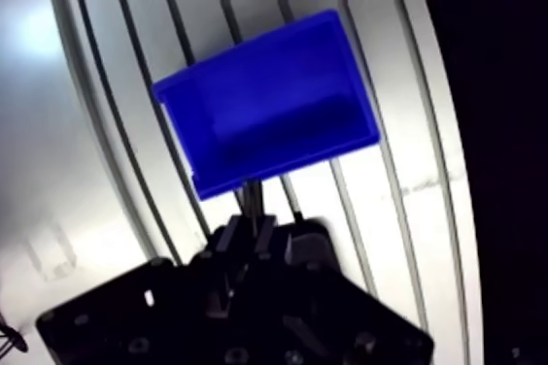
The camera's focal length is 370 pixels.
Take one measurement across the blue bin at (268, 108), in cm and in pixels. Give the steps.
Real size ≈ 10.1 cm
Edge pixels: (242, 43), (289, 170)
Apparent size = √((289 - 242)² + (170 - 43)²) = 135 px
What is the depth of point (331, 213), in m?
0.370
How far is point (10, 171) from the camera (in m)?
0.352
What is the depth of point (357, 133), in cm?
28.5
